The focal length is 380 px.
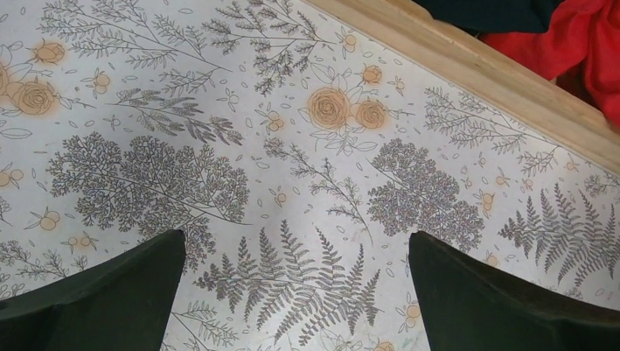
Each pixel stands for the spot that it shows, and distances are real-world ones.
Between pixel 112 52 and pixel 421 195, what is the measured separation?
0.30m

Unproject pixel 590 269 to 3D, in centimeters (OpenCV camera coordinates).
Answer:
(28.6, 9.6, 38.2)

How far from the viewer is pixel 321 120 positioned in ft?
1.12

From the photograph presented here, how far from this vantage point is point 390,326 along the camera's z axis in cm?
32.6

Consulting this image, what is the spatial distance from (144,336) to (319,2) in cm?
31.8

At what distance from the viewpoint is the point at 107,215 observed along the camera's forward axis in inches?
11.37

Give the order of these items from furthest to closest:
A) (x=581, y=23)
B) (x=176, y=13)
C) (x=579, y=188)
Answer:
(x=579, y=188), (x=581, y=23), (x=176, y=13)

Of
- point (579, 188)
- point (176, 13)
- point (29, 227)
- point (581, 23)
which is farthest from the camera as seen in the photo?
point (579, 188)

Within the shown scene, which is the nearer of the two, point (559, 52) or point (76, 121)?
point (76, 121)

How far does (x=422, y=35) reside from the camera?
33.2 cm

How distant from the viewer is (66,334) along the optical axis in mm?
73

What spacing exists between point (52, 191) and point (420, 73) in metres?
0.34

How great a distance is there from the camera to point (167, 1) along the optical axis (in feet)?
1.07

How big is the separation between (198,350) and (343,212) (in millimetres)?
164

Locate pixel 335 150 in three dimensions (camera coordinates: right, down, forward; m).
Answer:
(0.022, -0.022, 0.340)

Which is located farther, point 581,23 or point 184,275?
point 581,23

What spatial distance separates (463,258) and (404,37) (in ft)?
0.92

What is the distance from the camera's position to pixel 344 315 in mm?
318

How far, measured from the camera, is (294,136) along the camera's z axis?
1.092 ft

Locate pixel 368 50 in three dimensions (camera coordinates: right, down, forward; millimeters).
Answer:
(55, -118, 362)

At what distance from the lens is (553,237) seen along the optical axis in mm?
378

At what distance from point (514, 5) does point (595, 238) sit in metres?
0.25
